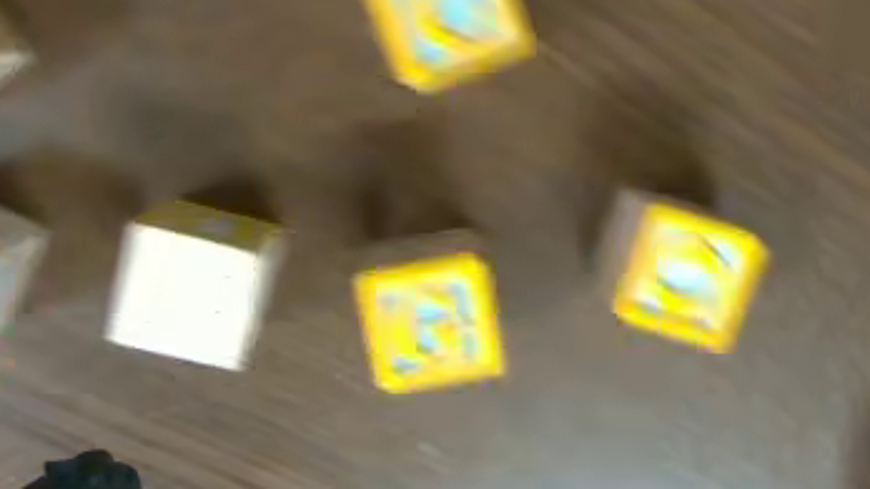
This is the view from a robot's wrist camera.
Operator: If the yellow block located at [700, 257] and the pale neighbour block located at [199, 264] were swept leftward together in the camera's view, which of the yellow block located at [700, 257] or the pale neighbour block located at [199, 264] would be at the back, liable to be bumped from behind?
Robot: the yellow block
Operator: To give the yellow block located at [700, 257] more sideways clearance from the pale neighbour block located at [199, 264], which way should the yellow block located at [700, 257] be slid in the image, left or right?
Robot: right
